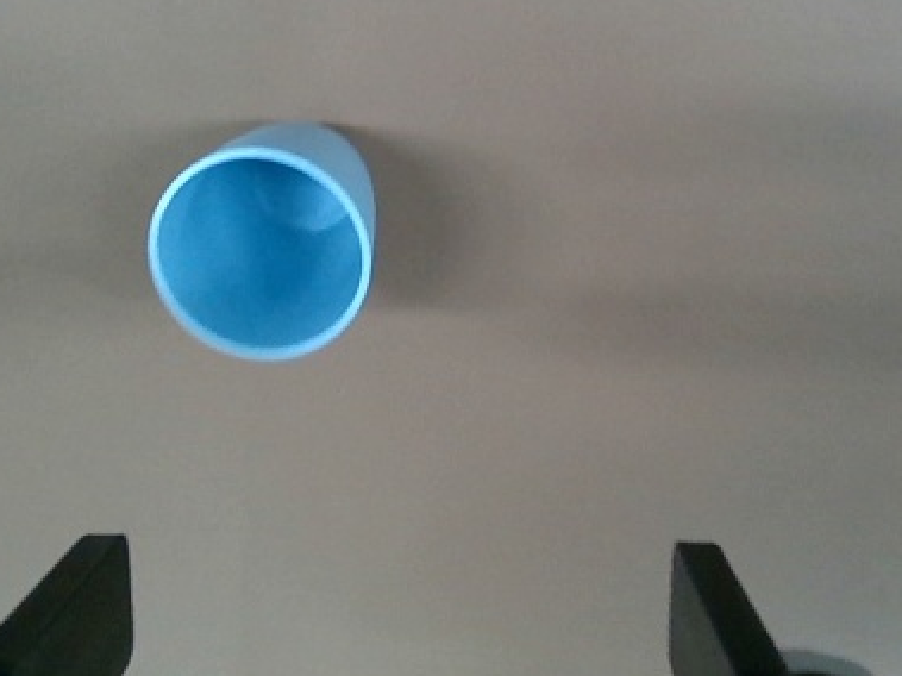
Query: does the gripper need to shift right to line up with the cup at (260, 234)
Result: no
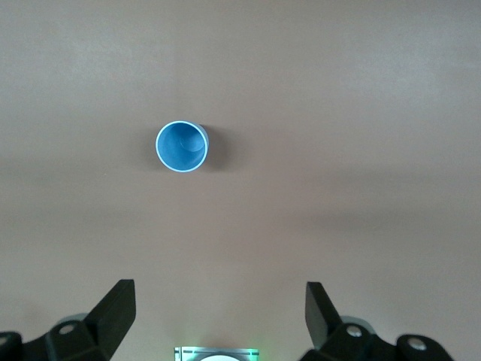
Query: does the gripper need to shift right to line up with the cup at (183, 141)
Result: no
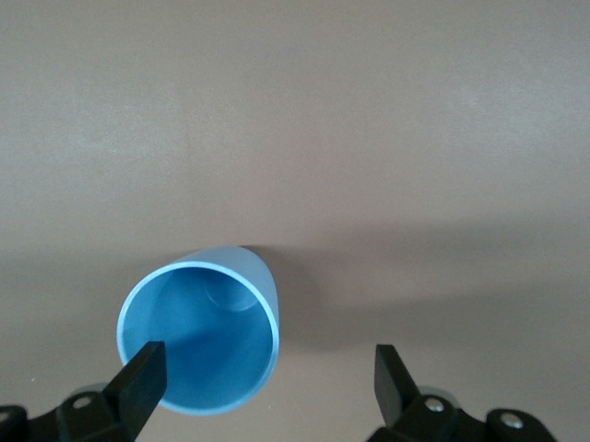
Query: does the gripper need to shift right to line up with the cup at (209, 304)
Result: no
